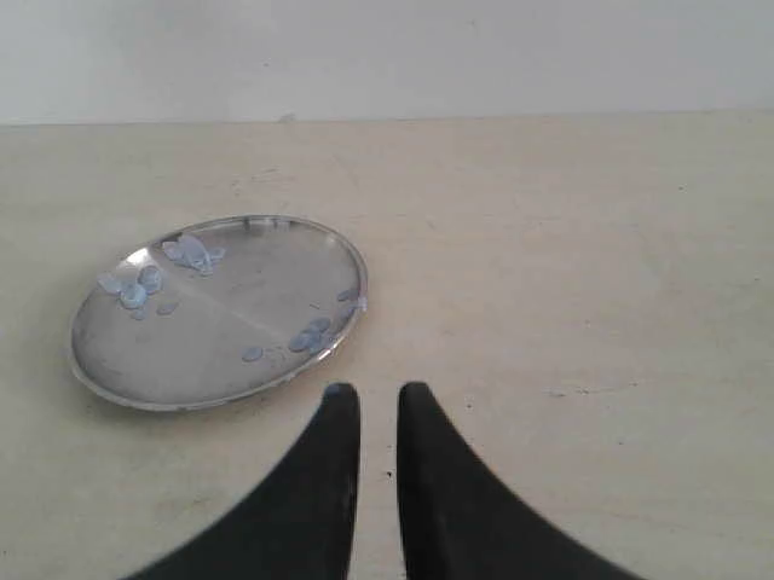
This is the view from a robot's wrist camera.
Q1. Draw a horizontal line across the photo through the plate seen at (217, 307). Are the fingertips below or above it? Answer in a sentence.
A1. The fingertips appear below the plate seen at (217, 307) in the photo.

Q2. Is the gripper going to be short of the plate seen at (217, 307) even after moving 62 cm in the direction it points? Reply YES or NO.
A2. NO

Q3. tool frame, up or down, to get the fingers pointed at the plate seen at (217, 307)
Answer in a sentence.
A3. In the gripper's own frame, pointing straight at the plate seen at (217, 307) requires the gripper to move down.

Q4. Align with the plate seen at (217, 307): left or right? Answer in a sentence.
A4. With the gripper as reference, the plate seen at (217, 307) sits to the left.

